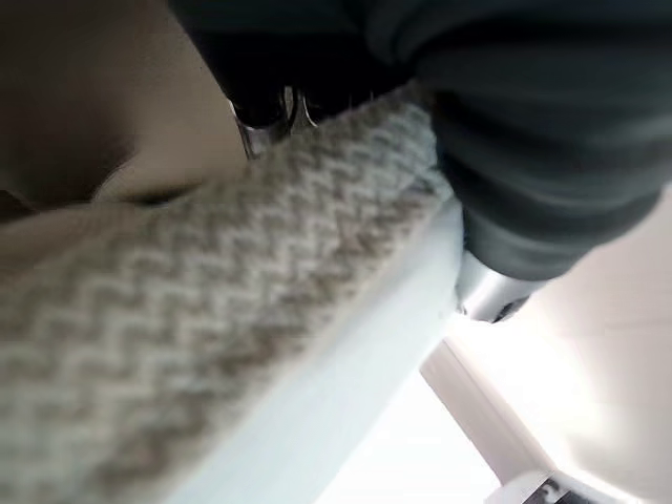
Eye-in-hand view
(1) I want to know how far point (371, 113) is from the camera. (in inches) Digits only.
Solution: 3.0
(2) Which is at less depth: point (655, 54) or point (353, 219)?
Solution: point (655, 54)
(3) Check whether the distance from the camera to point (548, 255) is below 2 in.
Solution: no
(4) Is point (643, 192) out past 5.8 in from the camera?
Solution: no
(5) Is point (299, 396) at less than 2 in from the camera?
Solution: no
